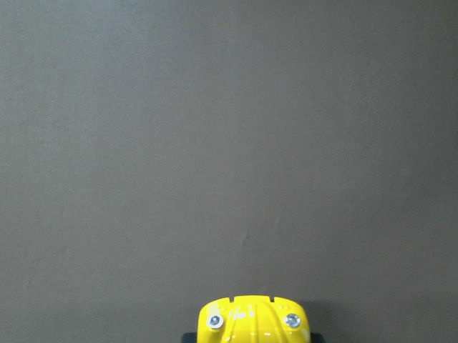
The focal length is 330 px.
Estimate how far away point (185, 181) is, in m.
0.191
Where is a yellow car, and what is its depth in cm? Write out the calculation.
Pixel: (244, 318)
Endpoints: (199, 319), (306, 319)
Size in the image = 306 − 199 = 107 px
Actual size ≈ 4.4 cm
Distance from the camera = focal length × actual size / size in the image = 330 × 4.4 / 107 = 13.6 cm
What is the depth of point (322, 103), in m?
0.193
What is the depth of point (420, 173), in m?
0.188
